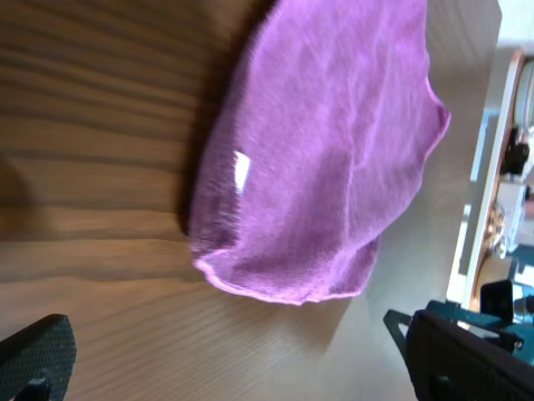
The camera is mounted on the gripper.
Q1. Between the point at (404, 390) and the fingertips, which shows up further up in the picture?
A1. The fingertips

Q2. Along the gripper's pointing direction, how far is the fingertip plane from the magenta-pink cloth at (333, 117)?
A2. About 17.6 cm

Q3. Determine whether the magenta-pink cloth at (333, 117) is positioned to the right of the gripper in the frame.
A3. Yes

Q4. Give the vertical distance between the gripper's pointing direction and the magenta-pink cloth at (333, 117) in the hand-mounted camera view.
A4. 1.5 cm up

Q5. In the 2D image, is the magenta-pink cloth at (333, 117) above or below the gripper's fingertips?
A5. Above

